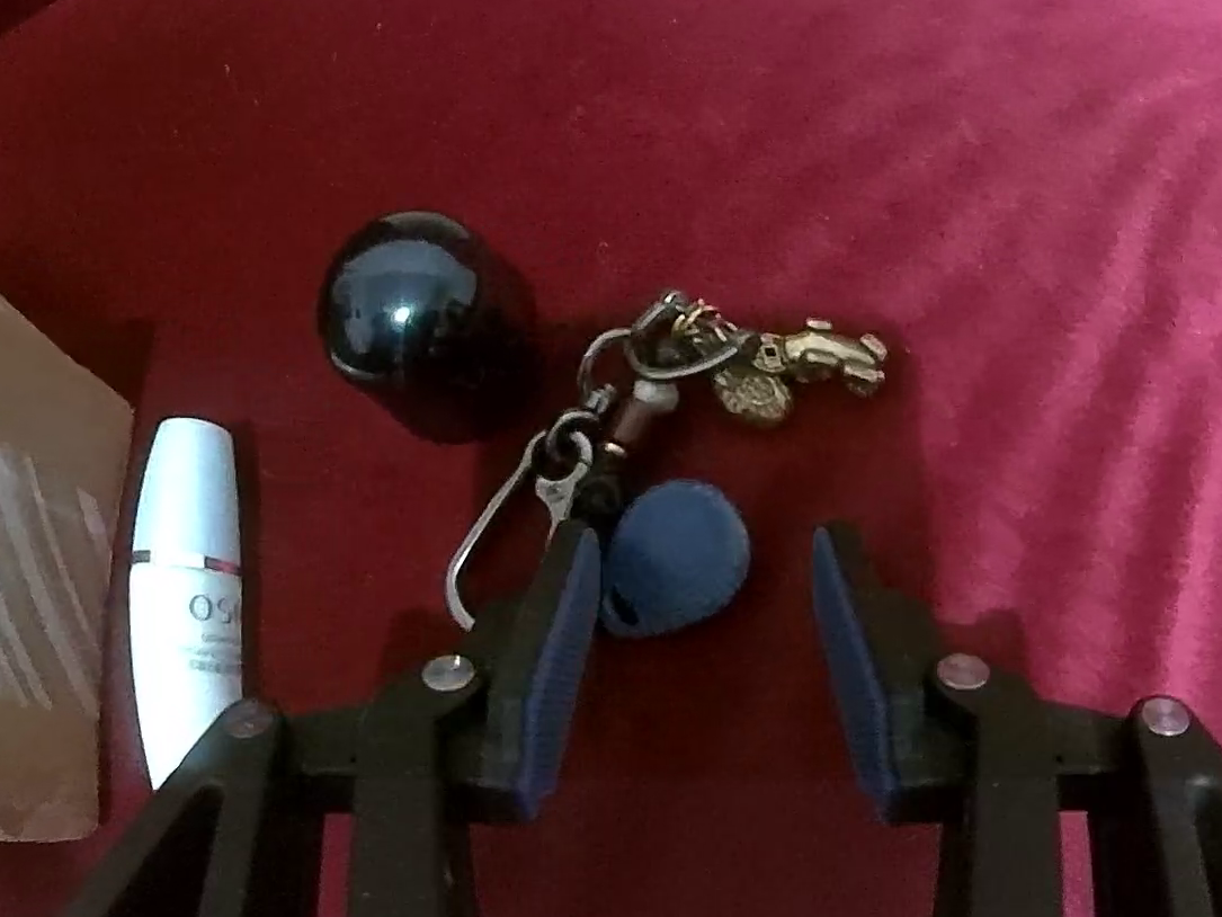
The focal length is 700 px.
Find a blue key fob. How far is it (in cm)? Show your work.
Position in the image: (683, 555)
Edge pixels: (675, 480), (675, 632)
Span in pixels = 632 - 480 = 152 px
True span ~ 2.7 cm
Depth = focal length * true span / span in pixels = 700 * 2.7 / 152 = 12.4 cm
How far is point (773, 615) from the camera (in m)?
0.123
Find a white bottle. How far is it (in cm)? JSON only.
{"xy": [187, 572], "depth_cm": 10.4}
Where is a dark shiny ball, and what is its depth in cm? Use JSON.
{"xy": [401, 313], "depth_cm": 10.9}
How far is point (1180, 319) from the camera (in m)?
0.150
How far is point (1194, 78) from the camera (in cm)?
19.2
